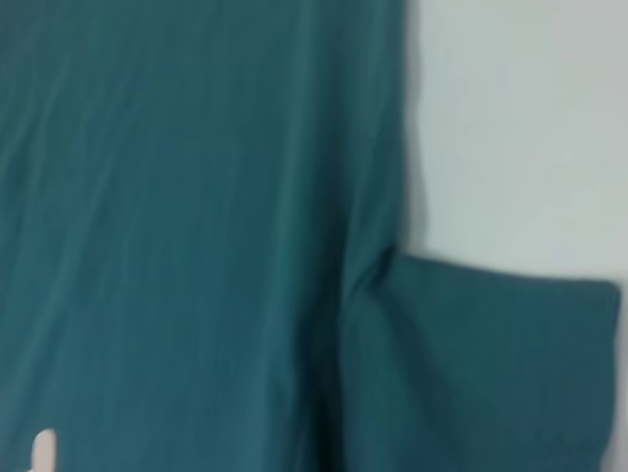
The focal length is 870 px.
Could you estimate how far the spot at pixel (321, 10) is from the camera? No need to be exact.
It's about 15 inches away.
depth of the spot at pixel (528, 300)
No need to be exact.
Looks like 11 inches.
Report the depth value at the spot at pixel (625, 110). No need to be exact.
Depth: 11 inches.
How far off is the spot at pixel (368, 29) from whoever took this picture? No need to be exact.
Estimated at 15 inches.
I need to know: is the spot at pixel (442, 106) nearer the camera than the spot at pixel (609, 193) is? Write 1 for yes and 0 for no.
0
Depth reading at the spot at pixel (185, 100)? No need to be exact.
Depth: 17 inches.
